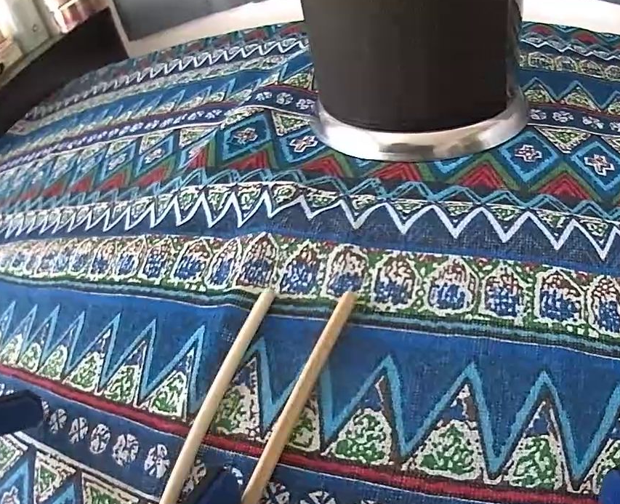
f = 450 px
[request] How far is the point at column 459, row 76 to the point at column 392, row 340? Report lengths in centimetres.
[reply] 12
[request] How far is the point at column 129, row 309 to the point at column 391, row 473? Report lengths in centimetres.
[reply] 13
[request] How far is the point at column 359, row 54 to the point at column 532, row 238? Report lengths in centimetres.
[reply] 11
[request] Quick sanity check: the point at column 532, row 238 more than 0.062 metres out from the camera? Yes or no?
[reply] yes
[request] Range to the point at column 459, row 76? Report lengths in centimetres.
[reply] 18
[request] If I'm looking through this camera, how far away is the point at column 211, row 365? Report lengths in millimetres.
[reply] 150
